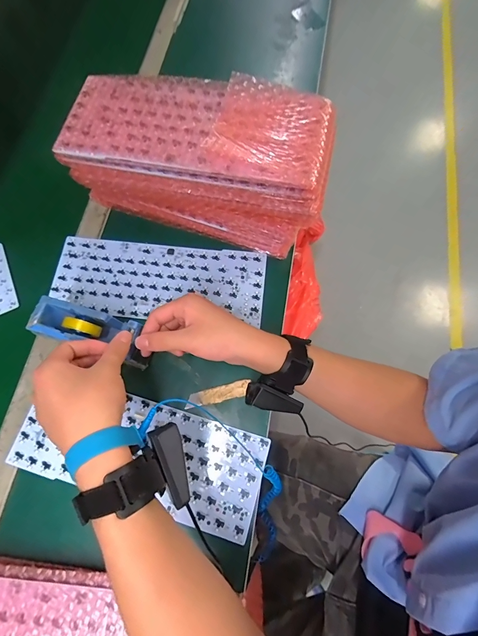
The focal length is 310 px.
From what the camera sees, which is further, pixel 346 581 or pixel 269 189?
pixel 346 581

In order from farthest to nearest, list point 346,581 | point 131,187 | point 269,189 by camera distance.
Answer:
point 346,581, point 131,187, point 269,189

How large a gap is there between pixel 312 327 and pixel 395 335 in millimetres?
429

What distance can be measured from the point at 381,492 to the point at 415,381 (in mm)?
205

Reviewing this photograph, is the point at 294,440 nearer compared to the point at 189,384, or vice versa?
the point at 189,384

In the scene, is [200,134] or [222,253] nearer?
[200,134]

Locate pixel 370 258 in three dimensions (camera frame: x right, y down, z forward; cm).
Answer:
(48.7, -22.2, 114.6)

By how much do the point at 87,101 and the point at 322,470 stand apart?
0.620m

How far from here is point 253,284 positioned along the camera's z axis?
458 millimetres

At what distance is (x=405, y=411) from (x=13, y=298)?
1.851ft

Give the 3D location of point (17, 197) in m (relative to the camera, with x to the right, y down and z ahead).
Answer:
(-0.435, -0.237, 0.608)

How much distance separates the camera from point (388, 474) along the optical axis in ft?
1.629

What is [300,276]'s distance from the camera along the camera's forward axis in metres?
1.087

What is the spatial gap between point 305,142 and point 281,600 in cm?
73.1

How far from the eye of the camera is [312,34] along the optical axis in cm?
59.9

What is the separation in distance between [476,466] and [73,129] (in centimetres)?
57.1

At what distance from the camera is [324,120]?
1.148ft

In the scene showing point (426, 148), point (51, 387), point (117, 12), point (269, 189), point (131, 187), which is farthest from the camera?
point (426, 148)

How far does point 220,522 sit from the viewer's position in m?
0.366

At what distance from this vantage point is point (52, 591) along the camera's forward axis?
32.5 centimetres

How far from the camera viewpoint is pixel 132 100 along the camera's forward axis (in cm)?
38.4

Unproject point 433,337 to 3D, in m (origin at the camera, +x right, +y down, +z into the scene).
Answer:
(0.829, 0.085, 1.318)

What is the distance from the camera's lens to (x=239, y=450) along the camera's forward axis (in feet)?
1.279
